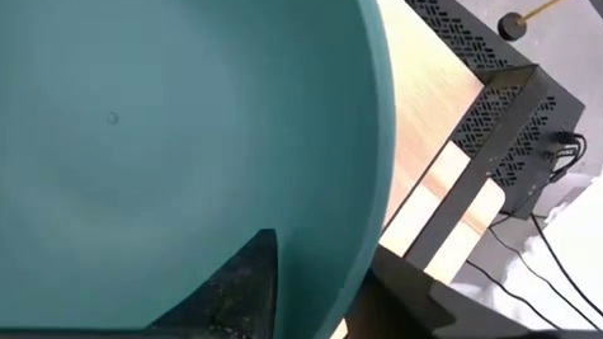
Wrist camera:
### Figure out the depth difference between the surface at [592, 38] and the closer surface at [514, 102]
136.8 cm

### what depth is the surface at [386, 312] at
7.3 cm

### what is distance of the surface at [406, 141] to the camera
19.0 cm

